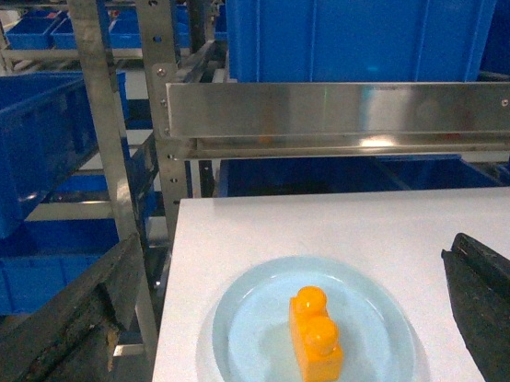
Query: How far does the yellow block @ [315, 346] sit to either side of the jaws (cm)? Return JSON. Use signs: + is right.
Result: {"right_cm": 3.6}
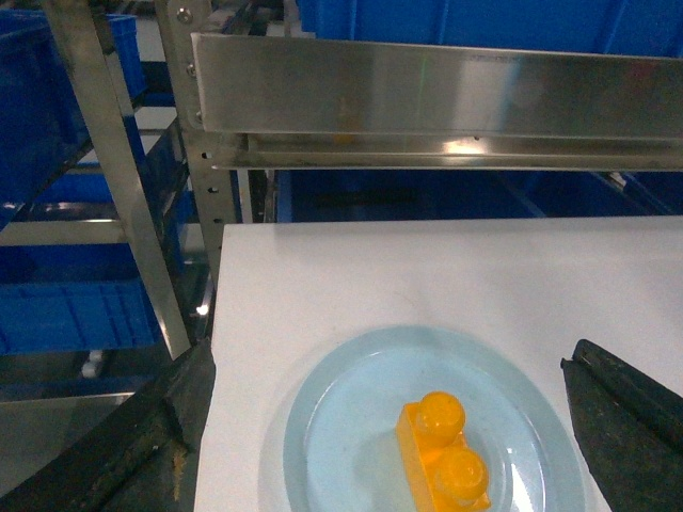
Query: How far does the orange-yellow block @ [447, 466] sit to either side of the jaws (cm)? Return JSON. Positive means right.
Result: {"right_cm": 4.1}
